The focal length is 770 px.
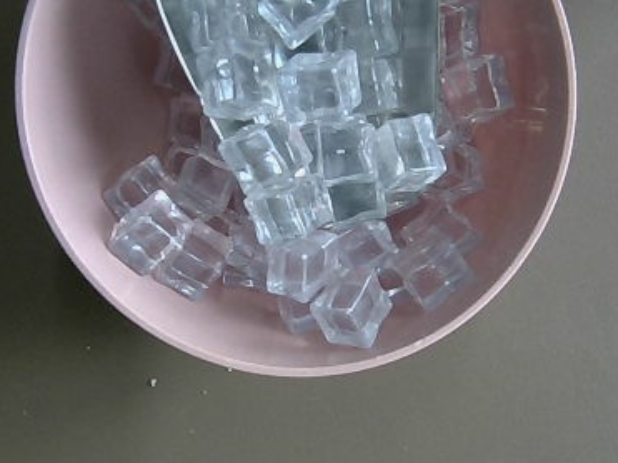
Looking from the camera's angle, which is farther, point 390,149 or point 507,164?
point 507,164

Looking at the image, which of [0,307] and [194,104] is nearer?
[194,104]

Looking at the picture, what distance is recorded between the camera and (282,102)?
0.278m

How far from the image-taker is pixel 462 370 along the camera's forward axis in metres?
0.380

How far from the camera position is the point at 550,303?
0.381 meters

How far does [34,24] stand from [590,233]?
268 mm

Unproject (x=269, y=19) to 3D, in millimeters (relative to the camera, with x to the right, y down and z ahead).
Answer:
(-14, -75, 280)

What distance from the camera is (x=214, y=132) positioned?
31.3cm

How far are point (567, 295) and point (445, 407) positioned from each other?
0.083 meters

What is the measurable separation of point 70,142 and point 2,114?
0.090 metres

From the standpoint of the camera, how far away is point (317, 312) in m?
0.295

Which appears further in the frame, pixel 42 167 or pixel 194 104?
pixel 194 104

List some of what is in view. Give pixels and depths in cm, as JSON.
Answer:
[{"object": "pink ice bowl", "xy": [299, 130], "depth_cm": 28.1}]

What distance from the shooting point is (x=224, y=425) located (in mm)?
376

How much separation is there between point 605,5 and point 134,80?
0.228 meters

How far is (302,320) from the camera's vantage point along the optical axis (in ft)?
1.025

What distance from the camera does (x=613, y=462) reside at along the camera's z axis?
38.4 centimetres

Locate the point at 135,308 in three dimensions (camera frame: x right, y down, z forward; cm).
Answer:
(-6.3, 2.8, 28.0)
